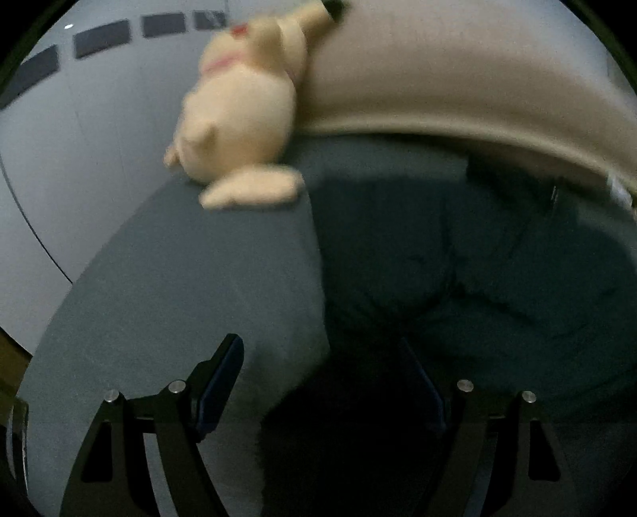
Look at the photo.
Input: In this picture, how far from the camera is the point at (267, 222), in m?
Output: About 0.239m.
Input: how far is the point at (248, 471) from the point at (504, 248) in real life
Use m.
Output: About 0.244m.
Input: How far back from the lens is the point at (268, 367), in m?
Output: About 0.140m.
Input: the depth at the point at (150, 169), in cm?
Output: About 76.7cm.
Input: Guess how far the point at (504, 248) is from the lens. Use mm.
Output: About 165mm.
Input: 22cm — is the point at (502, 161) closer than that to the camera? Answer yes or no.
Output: No.
